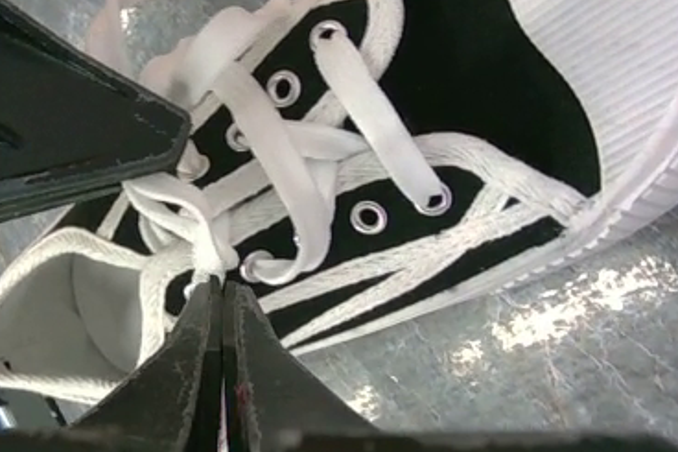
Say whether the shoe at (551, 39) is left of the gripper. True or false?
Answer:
False
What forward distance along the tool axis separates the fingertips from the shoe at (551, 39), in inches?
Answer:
1.6 inches
